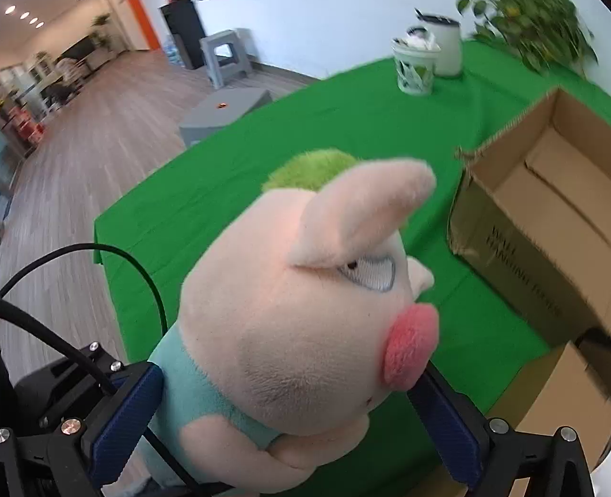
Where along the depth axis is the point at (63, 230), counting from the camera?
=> roughly 1838 millimeters
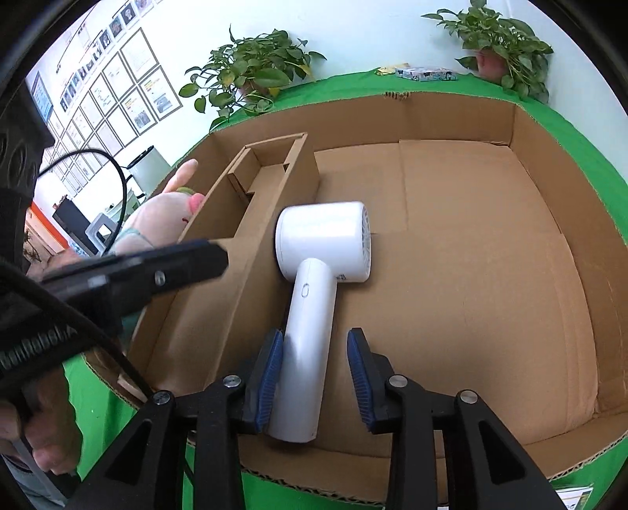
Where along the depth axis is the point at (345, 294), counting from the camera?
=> roughly 176 millimeters
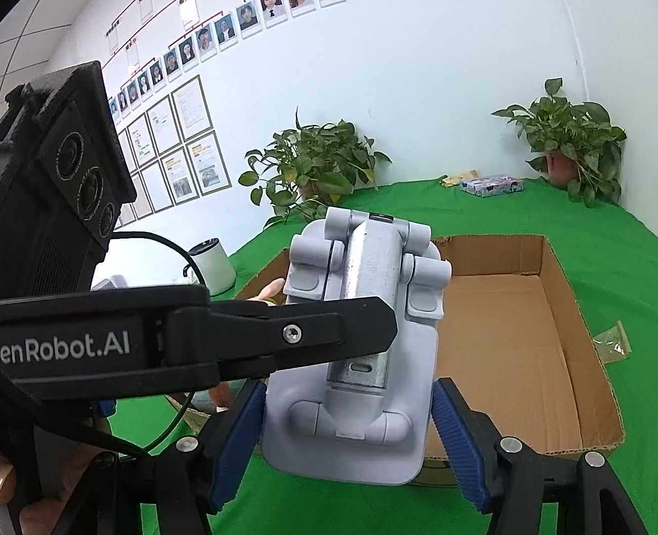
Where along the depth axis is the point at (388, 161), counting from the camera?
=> roughly 1202 millimeters
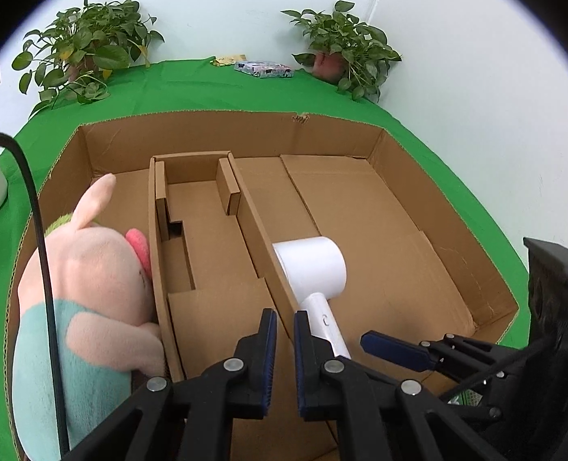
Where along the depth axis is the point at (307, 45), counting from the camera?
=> roughly 891 millimeters
